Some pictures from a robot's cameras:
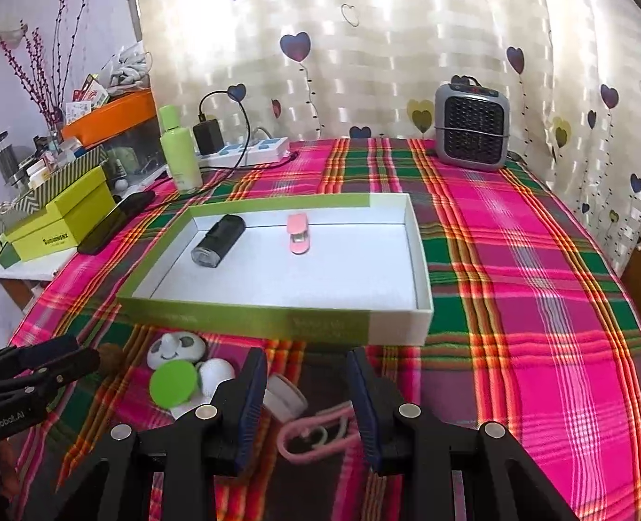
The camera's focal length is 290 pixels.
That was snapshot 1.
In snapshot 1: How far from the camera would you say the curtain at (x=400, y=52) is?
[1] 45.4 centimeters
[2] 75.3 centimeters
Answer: 1
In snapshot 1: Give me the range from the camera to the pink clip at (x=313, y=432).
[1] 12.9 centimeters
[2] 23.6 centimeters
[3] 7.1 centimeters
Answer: 1
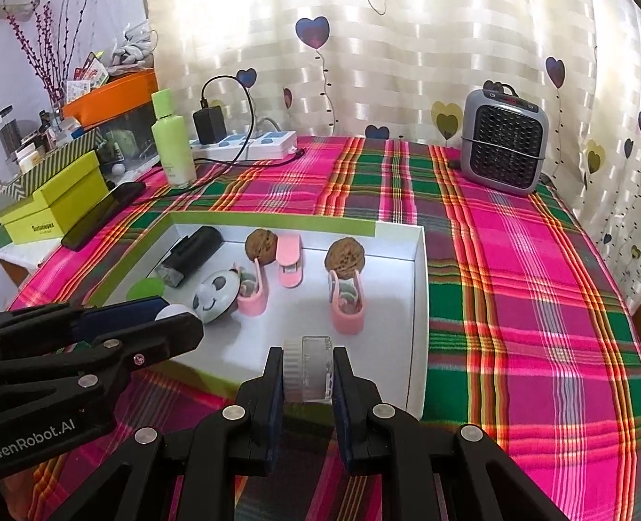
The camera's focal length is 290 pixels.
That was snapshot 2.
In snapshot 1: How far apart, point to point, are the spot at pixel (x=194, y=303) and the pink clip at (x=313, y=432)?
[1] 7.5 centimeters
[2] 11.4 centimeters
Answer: 2
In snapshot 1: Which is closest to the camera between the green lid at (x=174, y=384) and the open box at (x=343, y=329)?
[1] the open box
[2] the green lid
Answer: 2
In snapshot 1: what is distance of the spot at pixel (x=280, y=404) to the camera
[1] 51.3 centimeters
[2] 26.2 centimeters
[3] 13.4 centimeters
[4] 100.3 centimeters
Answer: 3
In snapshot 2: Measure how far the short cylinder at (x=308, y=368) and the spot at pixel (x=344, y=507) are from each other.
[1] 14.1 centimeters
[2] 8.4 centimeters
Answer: 2
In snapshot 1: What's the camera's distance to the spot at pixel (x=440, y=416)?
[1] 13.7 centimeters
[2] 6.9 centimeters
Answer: 1
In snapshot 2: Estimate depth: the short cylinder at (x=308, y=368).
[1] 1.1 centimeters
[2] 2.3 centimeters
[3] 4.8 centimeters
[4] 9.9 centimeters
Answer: 4
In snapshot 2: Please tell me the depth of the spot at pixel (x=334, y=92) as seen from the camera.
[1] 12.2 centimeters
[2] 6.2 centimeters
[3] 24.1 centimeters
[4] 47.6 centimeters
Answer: 4
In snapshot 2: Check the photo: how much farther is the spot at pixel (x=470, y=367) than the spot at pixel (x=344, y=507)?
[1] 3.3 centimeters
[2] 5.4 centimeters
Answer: 2
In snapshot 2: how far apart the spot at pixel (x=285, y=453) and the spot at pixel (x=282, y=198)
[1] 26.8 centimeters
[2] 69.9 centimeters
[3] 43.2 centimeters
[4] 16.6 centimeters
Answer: 1
